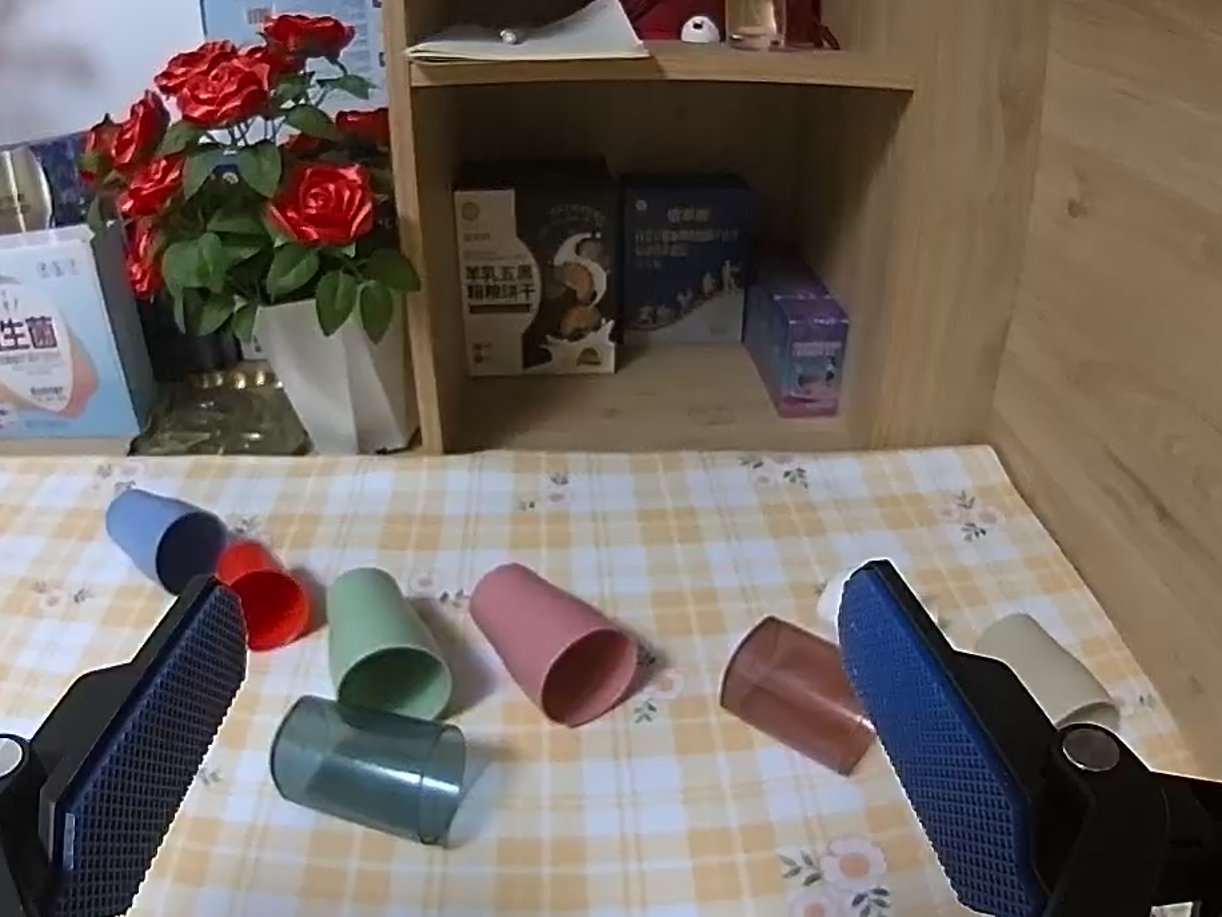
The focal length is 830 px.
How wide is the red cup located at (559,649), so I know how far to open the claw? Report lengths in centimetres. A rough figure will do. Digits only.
6

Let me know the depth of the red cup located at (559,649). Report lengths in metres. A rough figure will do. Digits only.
0.45

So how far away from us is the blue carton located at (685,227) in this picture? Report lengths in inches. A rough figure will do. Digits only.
37

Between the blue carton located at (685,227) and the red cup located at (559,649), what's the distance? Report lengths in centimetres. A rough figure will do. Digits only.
62

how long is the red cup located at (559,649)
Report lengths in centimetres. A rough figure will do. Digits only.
12

